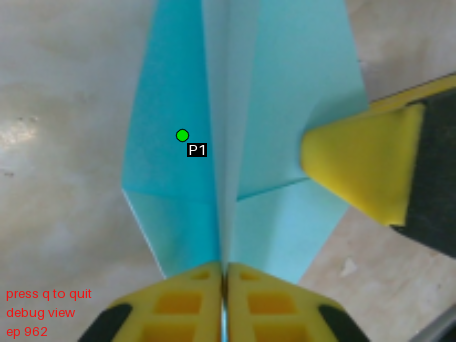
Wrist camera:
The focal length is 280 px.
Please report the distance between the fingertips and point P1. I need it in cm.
5.3 centimeters
